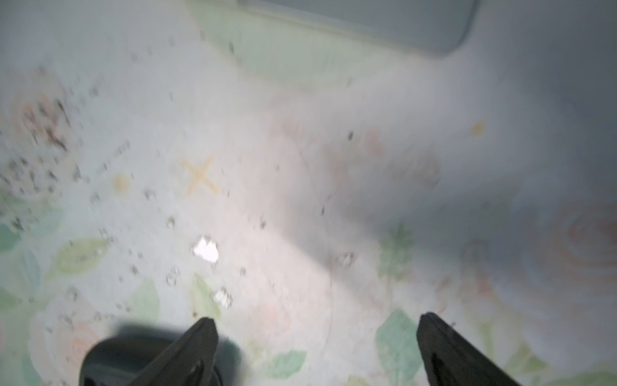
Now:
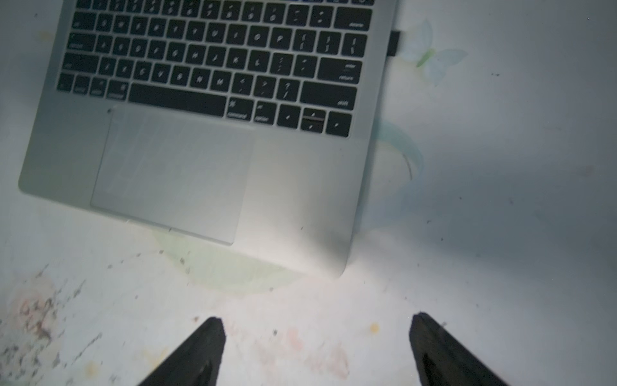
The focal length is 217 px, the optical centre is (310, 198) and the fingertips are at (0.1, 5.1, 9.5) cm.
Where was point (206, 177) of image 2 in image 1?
out of view
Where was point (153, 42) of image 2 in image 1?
out of view
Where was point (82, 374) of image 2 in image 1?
[109, 189]
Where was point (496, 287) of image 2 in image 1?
out of view
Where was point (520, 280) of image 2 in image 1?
out of view
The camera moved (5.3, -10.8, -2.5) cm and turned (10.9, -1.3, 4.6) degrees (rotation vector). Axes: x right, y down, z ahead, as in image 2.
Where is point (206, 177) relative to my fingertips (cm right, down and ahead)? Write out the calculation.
In image 1: out of view, so can't triangulate
Depth ≈ 18.0 cm
Right of the camera = (x − centre x) × depth ÷ focal length = (206 − 310) × 18.0 ÷ 217 = -8.6 cm
Down from the camera = (y − centre y) × depth ÷ focal length = (177 − 198) × 18.0 ÷ 217 = -1.7 cm
Offset = (right, down, depth) − fingertips = (-8.6, -1.7, 18.0) − (0.1, 5.1, 9.5) = (-8.7, -6.8, 8.5) cm
Between the fingers? no
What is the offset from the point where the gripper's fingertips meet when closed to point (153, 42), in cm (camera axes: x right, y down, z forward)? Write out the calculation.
In image 1: out of view, so can't triangulate
Depth ≈ 19.3 cm
Right of the camera ≈ -14.1 cm
Down from the camera ≈ -13.0 cm
Offset = (right, down, depth) − fingertips = (-14.1, -13.0, 19.3) − (0.1, 5.1, 9.5) = (-14.2, -18.1, 9.8) cm
Between the fingers? no
